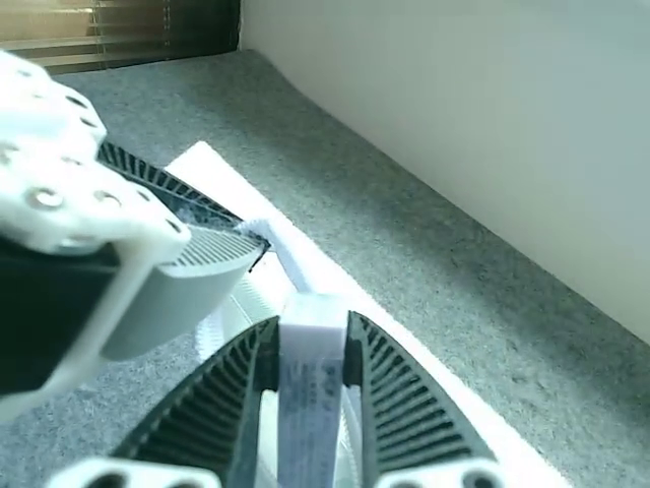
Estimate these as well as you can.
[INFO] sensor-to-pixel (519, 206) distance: 50.1 centimetres
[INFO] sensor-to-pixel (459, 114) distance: 51.1 centimetres
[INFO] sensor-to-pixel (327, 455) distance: 12.8 centimetres
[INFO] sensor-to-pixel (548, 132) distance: 44.7 centimetres
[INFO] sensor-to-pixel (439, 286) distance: 45.1 centimetres
